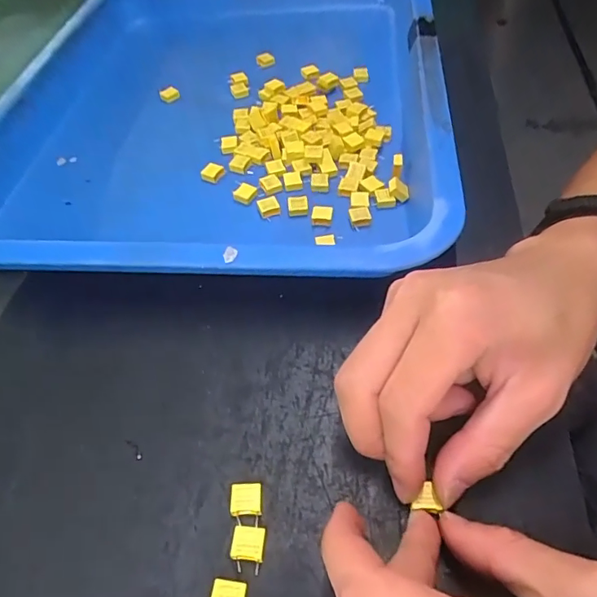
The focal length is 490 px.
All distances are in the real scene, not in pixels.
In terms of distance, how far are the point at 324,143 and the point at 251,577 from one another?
0.287m

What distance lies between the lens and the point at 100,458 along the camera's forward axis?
9.10 inches

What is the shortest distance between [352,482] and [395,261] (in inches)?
4.33

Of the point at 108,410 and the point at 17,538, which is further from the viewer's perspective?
the point at 108,410

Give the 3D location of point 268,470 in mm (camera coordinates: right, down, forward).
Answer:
(-14, 80, 224)

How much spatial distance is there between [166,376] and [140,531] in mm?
78

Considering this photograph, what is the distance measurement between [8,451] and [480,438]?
0.222m

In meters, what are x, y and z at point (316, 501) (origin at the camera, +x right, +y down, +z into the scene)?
(0.008, 0.090, 0.213)

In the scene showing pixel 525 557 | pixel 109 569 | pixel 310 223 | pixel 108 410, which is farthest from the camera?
pixel 310 223

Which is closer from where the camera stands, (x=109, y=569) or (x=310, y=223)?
(x=109, y=569)

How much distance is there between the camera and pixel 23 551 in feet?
0.677

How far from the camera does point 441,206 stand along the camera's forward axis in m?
0.276

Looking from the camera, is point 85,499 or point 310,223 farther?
point 310,223

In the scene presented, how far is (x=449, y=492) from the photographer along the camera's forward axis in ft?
0.660

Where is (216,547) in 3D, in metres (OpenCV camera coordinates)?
(-0.035, 0.106, 0.203)

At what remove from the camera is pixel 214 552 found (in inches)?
7.96

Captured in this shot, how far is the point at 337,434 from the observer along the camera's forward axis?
233mm

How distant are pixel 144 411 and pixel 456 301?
0.524 feet

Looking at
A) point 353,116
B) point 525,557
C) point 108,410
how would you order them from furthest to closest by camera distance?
point 353,116, point 108,410, point 525,557

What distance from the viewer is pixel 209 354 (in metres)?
0.269

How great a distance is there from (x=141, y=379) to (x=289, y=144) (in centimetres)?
19.8

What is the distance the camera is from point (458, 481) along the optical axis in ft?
0.658

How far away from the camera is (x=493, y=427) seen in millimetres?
199
